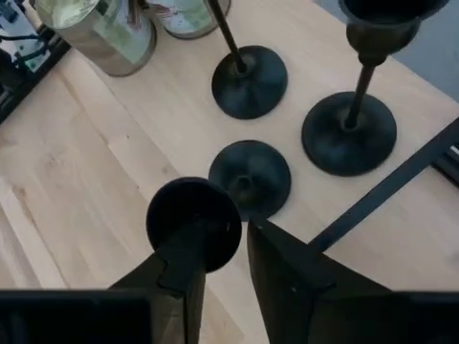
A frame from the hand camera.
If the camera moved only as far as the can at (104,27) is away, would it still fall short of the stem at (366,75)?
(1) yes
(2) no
(2)
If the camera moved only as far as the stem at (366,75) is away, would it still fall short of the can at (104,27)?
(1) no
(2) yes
(2)
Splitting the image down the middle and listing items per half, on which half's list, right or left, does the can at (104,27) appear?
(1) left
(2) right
(1)
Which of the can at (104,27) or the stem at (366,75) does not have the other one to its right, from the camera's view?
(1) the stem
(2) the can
(1)
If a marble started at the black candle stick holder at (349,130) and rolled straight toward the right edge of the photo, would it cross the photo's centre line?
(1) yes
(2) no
(2)
